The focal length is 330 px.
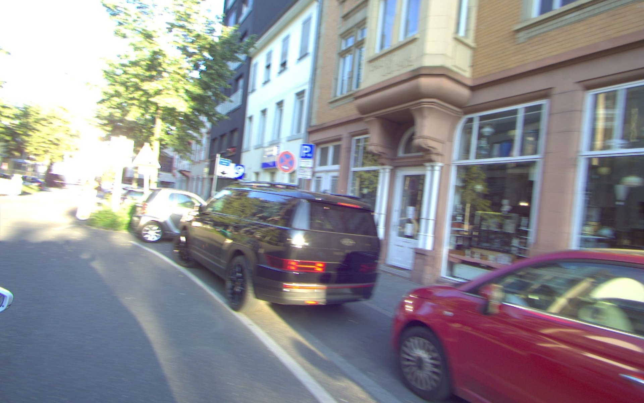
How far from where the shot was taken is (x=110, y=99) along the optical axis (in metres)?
14.0

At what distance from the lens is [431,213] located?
7678mm

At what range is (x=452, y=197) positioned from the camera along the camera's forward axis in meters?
7.79

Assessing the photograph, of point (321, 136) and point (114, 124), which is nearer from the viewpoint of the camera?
point (321, 136)

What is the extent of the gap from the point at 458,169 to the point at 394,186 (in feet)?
5.76

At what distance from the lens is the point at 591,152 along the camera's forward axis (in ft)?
18.3

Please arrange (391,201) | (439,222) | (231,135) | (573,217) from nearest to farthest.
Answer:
(573,217) < (439,222) < (391,201) < (231,135)

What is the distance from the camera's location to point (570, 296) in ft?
8.59

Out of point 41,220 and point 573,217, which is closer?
point 573,217

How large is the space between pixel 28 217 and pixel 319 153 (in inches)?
442

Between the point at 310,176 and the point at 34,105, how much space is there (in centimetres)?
3318

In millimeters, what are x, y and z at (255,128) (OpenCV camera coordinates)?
(-3985, -4602, 19258)

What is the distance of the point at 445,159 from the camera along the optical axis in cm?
771

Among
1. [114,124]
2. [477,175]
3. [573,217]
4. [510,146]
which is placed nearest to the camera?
[573,217]

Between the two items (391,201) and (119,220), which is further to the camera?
(119,220)

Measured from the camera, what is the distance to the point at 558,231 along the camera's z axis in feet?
18.9

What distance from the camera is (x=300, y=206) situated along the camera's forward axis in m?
3.93

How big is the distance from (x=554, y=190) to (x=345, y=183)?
20.9 ft

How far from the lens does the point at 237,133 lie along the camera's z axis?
2125cm

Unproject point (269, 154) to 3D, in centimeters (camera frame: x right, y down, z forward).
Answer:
(-265, -265, 1642)

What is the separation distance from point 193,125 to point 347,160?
7.49 metres

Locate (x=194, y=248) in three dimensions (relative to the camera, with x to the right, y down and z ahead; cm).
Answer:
(-234, 65, 603)

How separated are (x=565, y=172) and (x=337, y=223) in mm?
4058
